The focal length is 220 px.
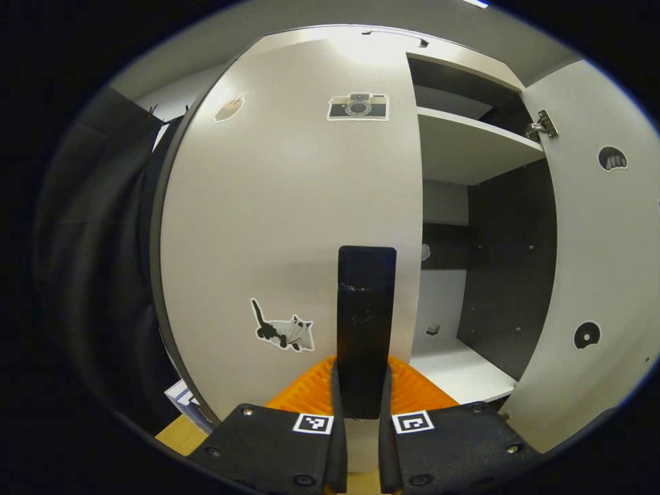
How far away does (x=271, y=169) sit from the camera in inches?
4.50

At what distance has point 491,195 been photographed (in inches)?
5.71

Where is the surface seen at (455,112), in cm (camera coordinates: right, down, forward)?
(10.7, -14.1, 13.8)

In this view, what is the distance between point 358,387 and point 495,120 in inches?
9.52

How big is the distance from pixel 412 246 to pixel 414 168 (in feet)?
0.159

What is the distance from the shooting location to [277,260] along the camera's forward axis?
11.7 centimetres

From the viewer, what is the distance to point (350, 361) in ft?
0.306

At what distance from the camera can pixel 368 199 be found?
0.109 meters

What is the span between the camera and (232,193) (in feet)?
0.385

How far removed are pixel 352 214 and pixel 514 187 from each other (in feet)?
0.412

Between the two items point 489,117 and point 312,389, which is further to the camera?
point 489,117

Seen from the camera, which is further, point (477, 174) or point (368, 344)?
point (477, 174)

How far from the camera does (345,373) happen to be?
9.4cm

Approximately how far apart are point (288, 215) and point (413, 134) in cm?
8.7

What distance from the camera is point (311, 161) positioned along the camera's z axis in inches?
4.39

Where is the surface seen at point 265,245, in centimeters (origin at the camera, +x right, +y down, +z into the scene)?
(-3.6, -0.1, 11.7)
